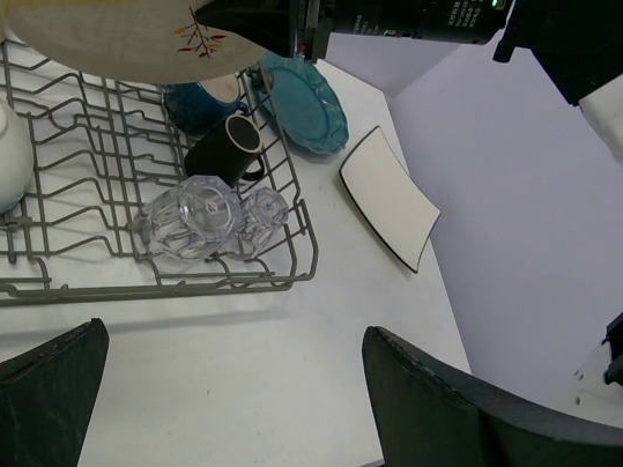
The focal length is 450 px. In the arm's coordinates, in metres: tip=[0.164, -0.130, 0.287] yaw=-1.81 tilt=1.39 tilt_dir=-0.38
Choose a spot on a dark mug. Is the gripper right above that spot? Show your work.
Dark mug: pixel (228, 149)
Where the gripper would land: (19, 428)
Offset right in the image ≈ 0.124 m
Offset up in the image ≈ 0.295 m
Image right, in the arm's axes = (cos(yaw), sin(yaw)) = (cos(-1.81), sin(-1.81)) = (-0.237, -0.972)
Image up, in the arm's axes = (-sin(yaw), cos(yaw)) = (0.972, -0.237)
Move = offset right × image right + offset up × image up = 0.124 × (-0.237, -0.972) + 0.295 × (0.972, -0.237) = (0.257, -0.190) m
New position = tip + move = (0.164, -0.130) + (0.257, -0.190) = (0.421, -0.320) m
Length of the move = √(0.257² + (-0.190)²) = 0.320 m
Lined up (within 0.02 m)? 0.320 ≥ 0.02, so no
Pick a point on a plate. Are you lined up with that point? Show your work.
Plate: pixel (143, 41)
Where the gripper would land: (19, 428)
Offset right in the image ≈ -0.006 m (measured in the arm's xy plane; from this camera angle, the point appears right of the landing spot)
Offset up in the image ≈ 0.295 m
Image right, in the arm's axes = (cos(yaw), sin(yaw)) = (cos(-1.81), sin(-1.81)) = (-0.237, -0.972)
Image up, in the arm's axes = (-sin(yaw), cos(yaw)) = (0.972, -0.237)
Move = offset right × image right + offset up × image up = -0.006 × (-0.237, -0.972) + 0.295 × (0.972, -0.237) = (0.288, -0.064) m
New position = tip + move = (0.164, -0.130) + (0.288, -0.064) = (0.452, -0.194) m
Length of the move = √(0.288² + (-0.064)²) = 0.295 m
Lined up (within 0.02 m)? 0.295 ≥ 0.02, so no
